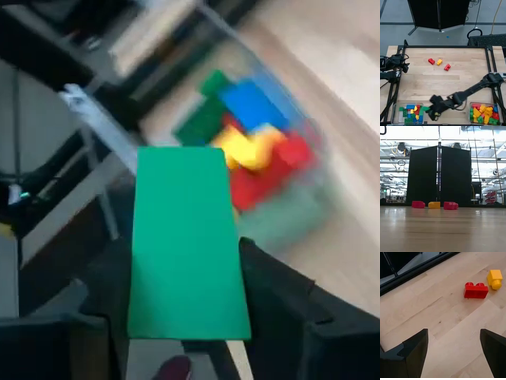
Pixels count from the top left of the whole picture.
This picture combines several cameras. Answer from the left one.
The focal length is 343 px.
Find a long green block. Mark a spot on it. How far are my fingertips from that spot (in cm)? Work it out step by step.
Where the fingertips would meet: at (189, 249), depth ≈ 10.9 cm
Long green block: at (185, 243), depth ≈ 9.2 cm
Forward = object depth - fingertip depth = 9.2 - 10.9 = -1.7 cm
Right of the fingertips ≈ -0.3 cm
Down from the fingertips ≈ -0.5 cm
Straight-line distance = sqrt(forward^2 + right^2 + down^2) = sqrt((-1.7)^2 + (-0.3)^2 + (-0.5)^2) = 1.8 cm
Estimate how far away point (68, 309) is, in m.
0.062
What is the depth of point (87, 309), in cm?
6.2
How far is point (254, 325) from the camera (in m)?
0.084
